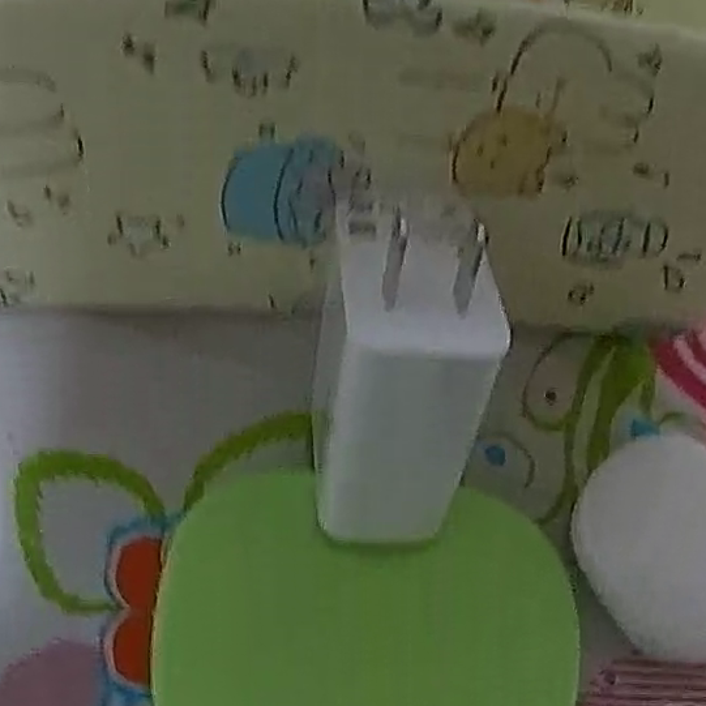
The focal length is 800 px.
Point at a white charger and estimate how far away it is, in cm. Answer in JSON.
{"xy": [415, 336], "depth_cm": 12.6}
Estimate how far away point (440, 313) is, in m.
0.130
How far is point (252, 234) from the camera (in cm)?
16.2
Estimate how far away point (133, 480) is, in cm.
18.2
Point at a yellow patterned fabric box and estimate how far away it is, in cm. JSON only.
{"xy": [82, 106], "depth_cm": 12.7}
